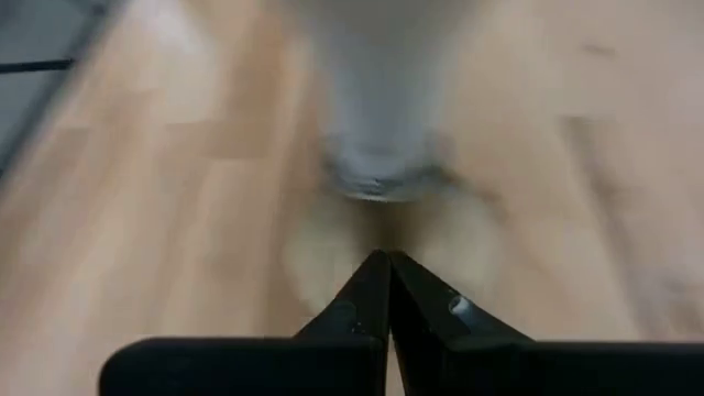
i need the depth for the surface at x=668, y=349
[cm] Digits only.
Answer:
3.4
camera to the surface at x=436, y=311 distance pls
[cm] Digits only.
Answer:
6.7
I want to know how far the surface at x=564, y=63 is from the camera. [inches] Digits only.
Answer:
9.2
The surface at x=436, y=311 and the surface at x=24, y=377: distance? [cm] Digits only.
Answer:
21.1
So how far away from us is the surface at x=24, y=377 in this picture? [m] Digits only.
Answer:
0.168
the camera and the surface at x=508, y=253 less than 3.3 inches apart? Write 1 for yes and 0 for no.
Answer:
0
